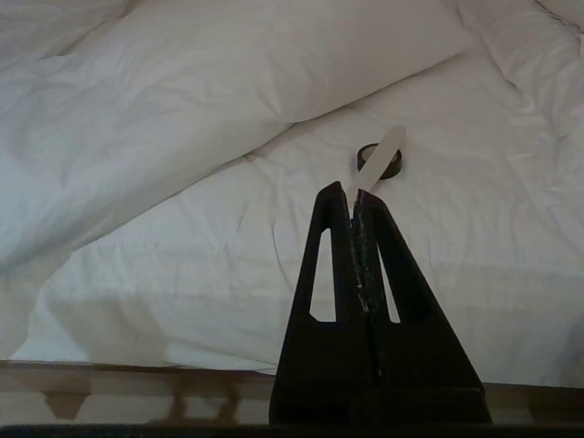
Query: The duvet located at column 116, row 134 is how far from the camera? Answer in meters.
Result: around 0.46 m
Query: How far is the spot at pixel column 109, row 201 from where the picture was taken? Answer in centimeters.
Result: around 44 cm
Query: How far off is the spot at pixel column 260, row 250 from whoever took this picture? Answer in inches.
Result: around 17 in
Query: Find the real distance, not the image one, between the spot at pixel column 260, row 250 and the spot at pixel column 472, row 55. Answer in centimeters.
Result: around 55 cm
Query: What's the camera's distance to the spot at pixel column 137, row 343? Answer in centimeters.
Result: around 54 cm
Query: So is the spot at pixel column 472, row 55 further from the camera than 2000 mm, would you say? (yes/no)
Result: no
